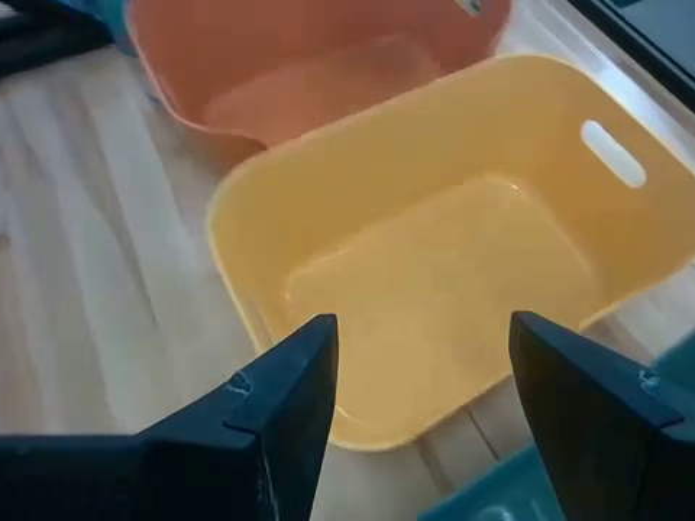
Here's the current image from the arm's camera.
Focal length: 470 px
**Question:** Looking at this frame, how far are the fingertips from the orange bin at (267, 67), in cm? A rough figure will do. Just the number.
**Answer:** 44

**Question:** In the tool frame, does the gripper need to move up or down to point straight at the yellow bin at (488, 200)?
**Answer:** down

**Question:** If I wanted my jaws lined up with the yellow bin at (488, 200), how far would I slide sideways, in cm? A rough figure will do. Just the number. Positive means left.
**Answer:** -7

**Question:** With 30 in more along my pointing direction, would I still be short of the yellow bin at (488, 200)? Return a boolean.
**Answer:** false

